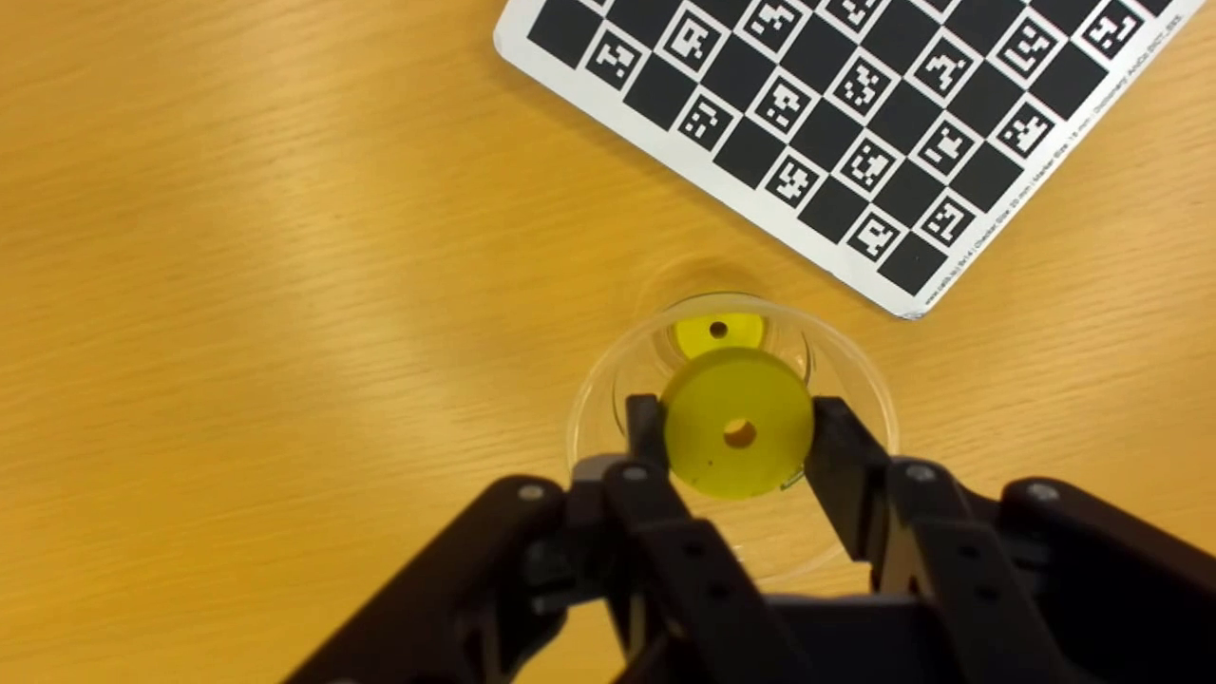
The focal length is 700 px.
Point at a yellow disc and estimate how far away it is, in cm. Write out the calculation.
Position in the image: (736, 397)
Edges: (732, 347), (744, 498)
Apparent span = sqrt((744 - 732)**2 + (498 - 347)**2) = 151 px
Physical span ~ 3.6 cm
Depth = focal length * physical span / apparent span = 700 * 3.6 / 151 = 16.7 cm
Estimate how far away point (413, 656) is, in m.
0.084
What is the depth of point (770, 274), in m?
0.292
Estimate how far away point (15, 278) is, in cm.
32.2
